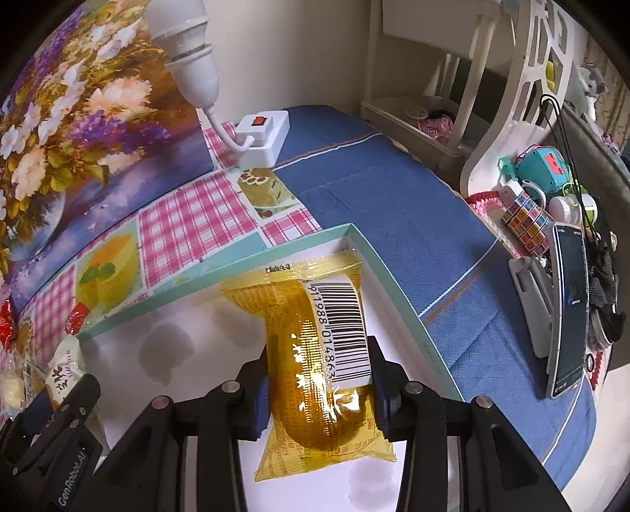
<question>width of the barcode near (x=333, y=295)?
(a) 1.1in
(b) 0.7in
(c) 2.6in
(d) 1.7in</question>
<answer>(b) 0.7in</answer>
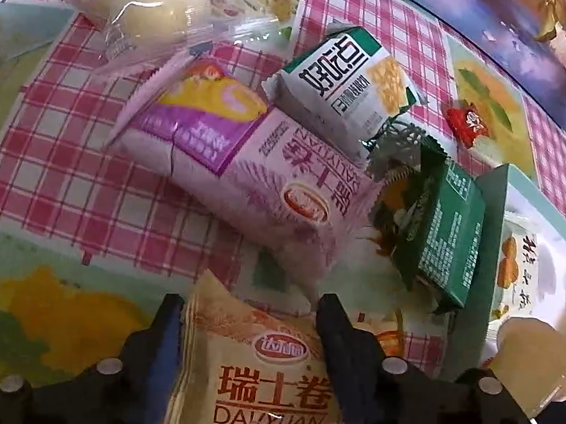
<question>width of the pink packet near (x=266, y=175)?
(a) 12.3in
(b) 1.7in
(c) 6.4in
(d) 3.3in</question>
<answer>(b) 1.7in</answer>
